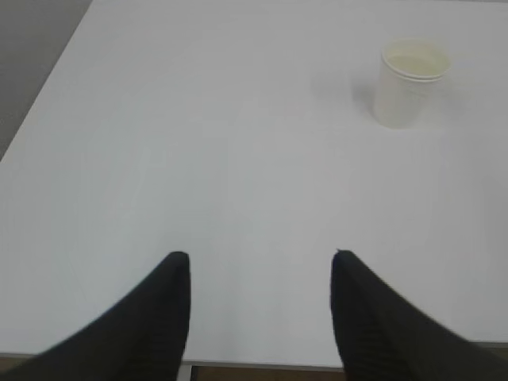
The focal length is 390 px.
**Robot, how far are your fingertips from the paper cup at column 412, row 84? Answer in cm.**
36.3 centimetres

